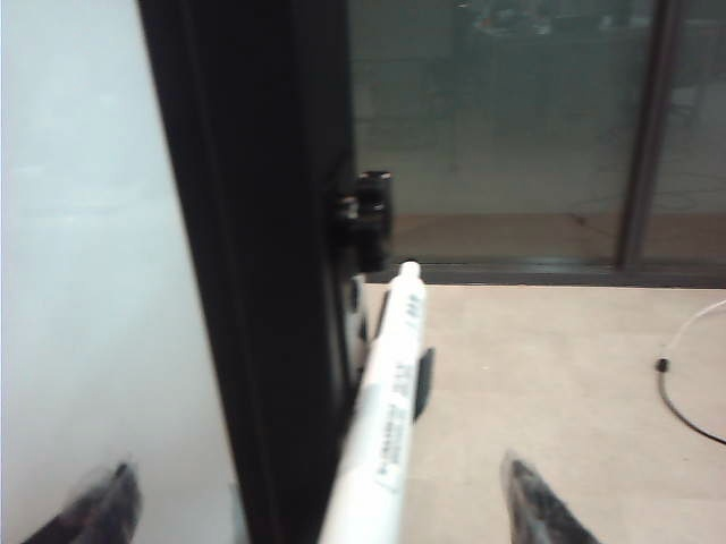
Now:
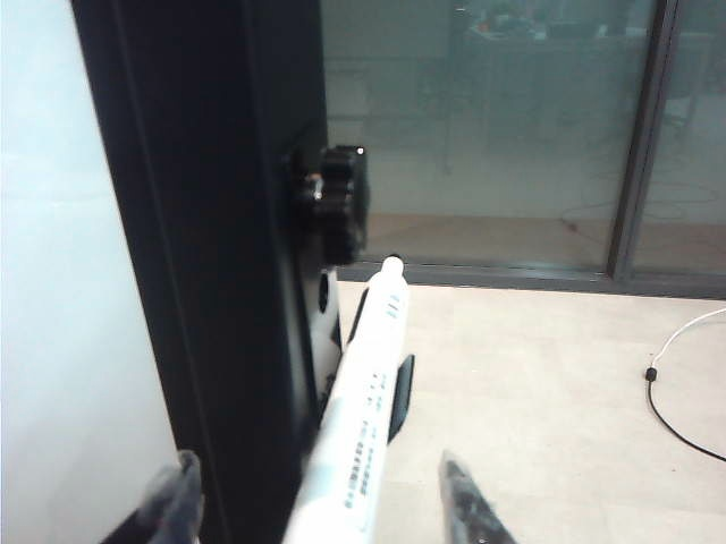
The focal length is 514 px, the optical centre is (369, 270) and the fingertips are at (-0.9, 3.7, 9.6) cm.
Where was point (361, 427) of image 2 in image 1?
[389, 409]
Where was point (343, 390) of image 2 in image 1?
[370, 380]
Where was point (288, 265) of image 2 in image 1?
[329, 273]
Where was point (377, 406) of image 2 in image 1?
[402, 392]
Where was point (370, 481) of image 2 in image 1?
[400, 453]
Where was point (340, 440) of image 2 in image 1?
[371, 421]
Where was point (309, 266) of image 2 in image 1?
[345, 273]
